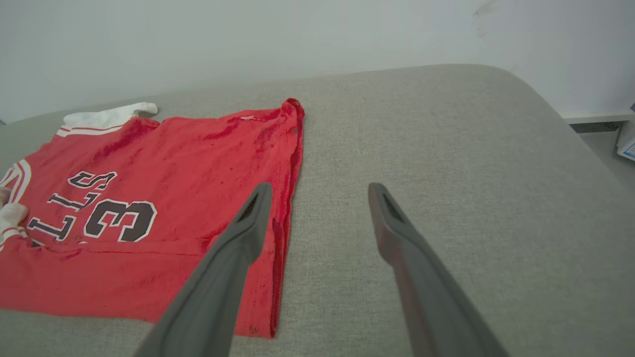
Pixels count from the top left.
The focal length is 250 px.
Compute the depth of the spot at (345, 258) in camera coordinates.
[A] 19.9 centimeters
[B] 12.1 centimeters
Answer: A
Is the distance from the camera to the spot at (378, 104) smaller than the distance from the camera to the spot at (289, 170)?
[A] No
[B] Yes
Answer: A
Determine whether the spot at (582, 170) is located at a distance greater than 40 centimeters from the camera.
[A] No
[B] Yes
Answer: A
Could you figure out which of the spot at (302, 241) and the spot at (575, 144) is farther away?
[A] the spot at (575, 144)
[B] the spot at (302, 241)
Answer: A
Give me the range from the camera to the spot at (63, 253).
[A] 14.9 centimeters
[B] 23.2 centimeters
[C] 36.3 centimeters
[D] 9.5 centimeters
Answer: B
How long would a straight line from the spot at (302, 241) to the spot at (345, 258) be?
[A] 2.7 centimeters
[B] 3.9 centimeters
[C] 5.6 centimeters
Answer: B
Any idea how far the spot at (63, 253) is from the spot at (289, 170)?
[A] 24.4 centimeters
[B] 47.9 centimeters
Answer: A
